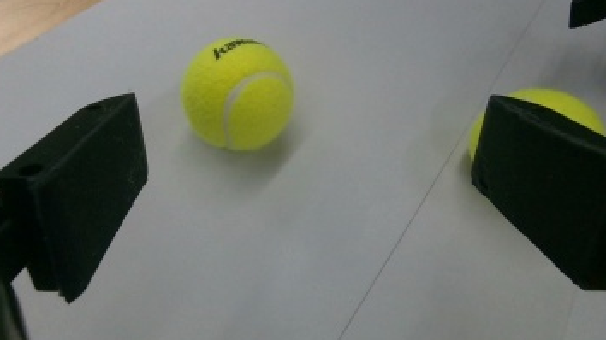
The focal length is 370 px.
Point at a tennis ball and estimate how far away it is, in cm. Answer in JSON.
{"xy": [237, 91], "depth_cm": 19.3}
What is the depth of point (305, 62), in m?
0.288
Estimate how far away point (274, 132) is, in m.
0.216
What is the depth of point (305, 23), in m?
0.315
